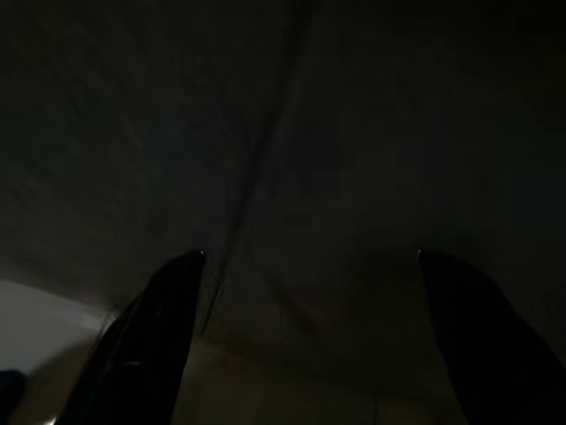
Prompt: Checking: how far is the spot at pixel (114, 346) from my camera right now?
Response: 2.8 inches

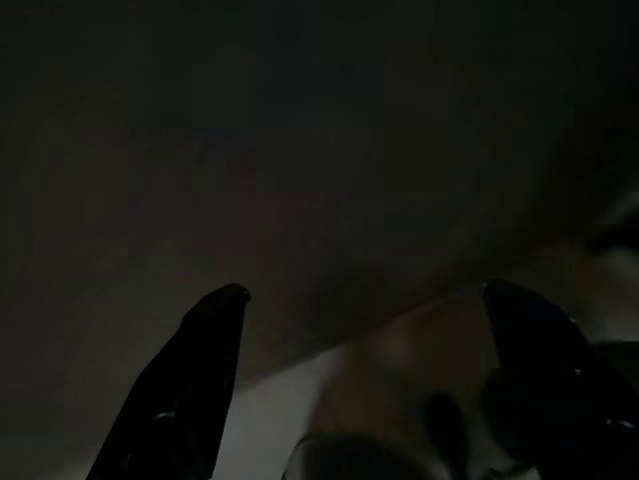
Prompt: Checking: how far is the spot at pixel (360, 352) from my camera right now?
Response: 34.2 inches

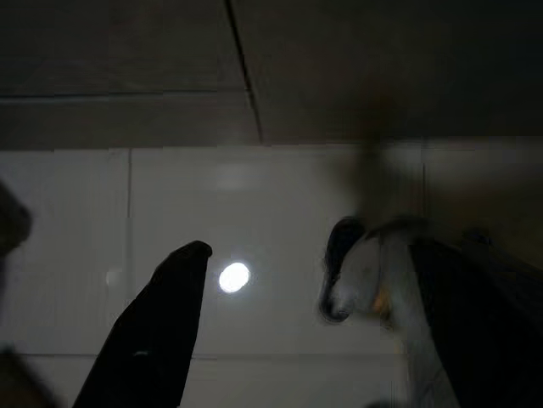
Prompt: Checking: how far is the spot at pixel (305, 17) from my camera right now?
Response: 9.6 inches

